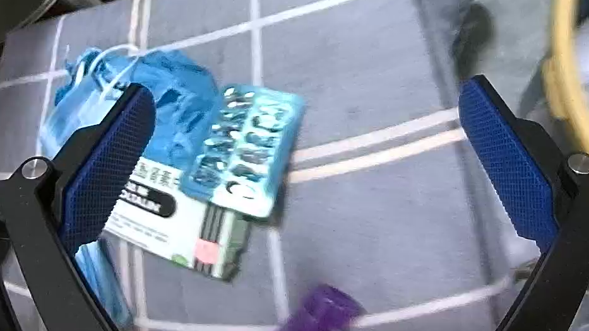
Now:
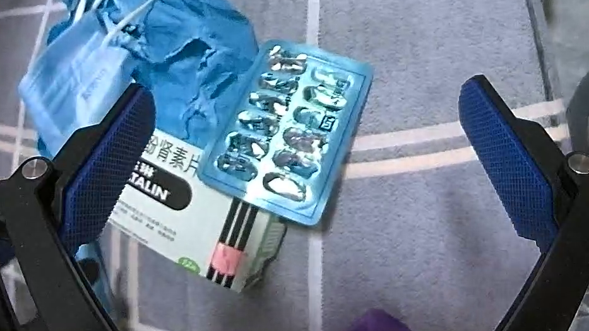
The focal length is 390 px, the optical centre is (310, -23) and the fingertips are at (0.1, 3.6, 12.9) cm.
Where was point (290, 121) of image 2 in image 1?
[243, 143]
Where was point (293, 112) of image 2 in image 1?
[244, 136]
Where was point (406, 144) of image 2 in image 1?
[334, 153]
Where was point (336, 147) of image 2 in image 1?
[279, 159]
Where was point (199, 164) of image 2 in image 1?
[180, 181]
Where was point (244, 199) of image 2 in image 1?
[214, 202]
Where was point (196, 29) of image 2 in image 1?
[169, 81]
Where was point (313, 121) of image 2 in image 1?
[260, 141]
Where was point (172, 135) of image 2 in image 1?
[159, 163]
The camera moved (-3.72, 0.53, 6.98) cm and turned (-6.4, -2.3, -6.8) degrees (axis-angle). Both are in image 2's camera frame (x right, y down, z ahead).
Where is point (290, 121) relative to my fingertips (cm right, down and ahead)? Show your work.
Match in image 1: (243, 143)
Lens distortion: too large to triangulate
Estimated depth ≈ 19.1 cm
Right of the camera ≈ -1.0 cm
Down from the camera ≈ 7.4 cm
From the fingertips = (right, down, depth) − fingertips = (-1.0, 7.4, 19.1) − (0.1, 3.6, 12.9) = (-1.1, 3.8, 6.2) cm
Is that point where the fingertips would close? no
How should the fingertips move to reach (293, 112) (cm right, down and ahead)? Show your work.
Match in image 1: (244, 136)
Lens distortion: too large to triangulate
Estimated depth ≈ 19.5 cm
Right of the camera ≈ -0.9 cm
Down from the camera ≈ 7.0 cm
From the fingertips = (right, down, depth) − fingertips = (-0.9, 7.0, 19.5) − (0.1, 3.6, 12.9) = (-1.0, 3.4, 6.6) cm
Is that point where the fingertips would close? no
